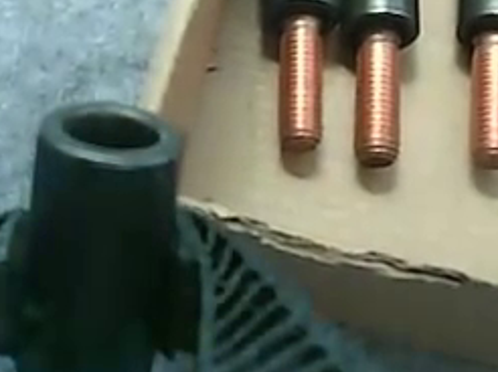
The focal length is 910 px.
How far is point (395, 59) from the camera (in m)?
0.208
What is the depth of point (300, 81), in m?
0.205
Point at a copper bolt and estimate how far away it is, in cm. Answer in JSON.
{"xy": [494, 91], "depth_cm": 20.2}
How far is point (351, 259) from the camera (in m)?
0.147
